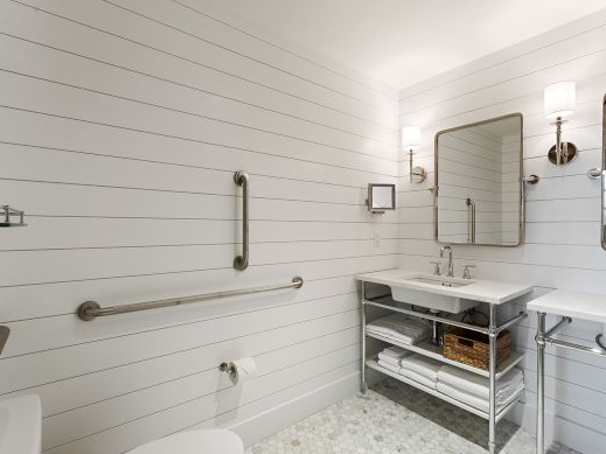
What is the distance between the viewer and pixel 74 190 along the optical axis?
1.31 m

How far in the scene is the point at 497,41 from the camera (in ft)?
6.69

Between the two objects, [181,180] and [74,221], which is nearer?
[74,221]

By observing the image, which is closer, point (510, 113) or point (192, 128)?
point (192, 128)

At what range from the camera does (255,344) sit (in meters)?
1.85

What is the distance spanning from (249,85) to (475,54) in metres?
1.52

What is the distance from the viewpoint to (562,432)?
1.87m

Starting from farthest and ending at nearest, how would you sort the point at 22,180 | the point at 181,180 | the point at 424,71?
the point at 424,71 > the point at 181,180 > the point at 22,180

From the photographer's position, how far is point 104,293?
53.9 inches

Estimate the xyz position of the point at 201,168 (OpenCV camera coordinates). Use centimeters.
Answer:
(-51, -29, 164)

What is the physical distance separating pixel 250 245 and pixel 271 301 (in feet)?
1.19

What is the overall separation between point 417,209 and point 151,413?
2.16m

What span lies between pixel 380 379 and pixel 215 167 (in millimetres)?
2015

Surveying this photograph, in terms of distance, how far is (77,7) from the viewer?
4.29 ft

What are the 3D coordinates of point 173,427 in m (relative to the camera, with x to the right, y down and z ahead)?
(-0.62, 0.96, 1.57)

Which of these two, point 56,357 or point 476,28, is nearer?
point 56,357

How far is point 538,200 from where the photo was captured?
6.46 ft

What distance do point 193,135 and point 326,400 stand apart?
185 cm

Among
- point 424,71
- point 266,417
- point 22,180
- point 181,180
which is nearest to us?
point 22,180

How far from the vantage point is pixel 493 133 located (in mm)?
2157

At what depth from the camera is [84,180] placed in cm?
133

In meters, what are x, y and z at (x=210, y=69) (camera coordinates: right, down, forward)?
(-0.47, -0.80, 1.68)

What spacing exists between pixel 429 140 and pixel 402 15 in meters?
0.95
